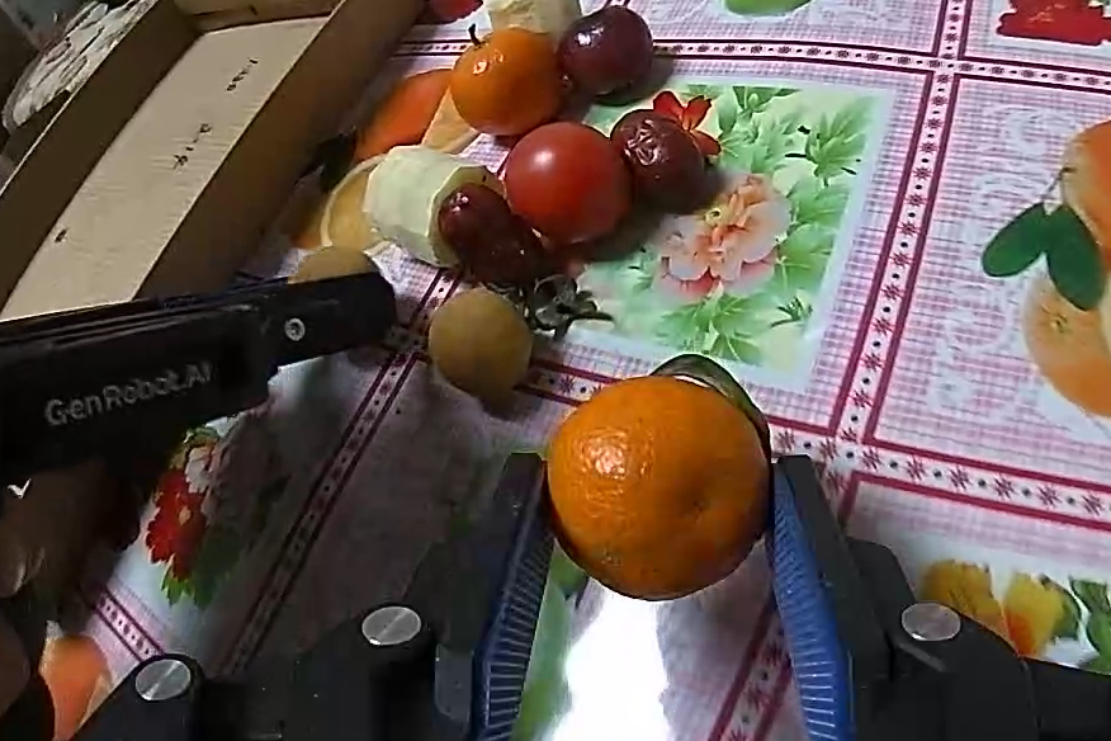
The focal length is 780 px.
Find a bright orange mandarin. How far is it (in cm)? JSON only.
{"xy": [656, 489], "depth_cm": 10.5}
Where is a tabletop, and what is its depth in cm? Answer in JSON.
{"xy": [888, 114], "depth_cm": 21.0}
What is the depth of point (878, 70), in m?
0.22
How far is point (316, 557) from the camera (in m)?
0.18
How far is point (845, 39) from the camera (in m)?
0.23
